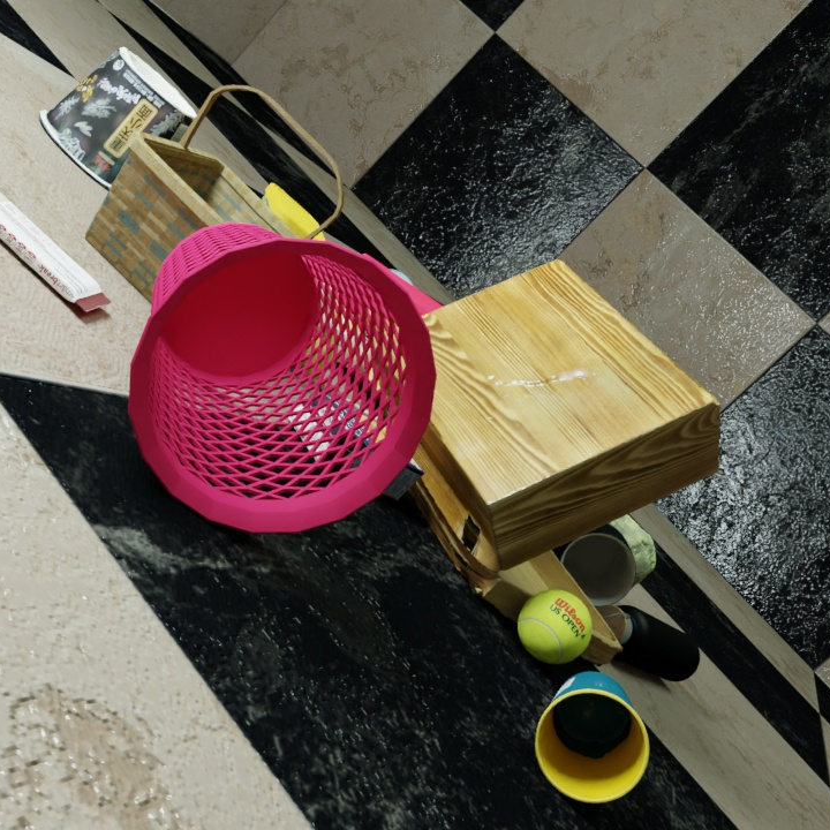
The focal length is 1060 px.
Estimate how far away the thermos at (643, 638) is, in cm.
119.8
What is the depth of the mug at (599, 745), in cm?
79.1
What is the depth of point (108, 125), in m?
1.050
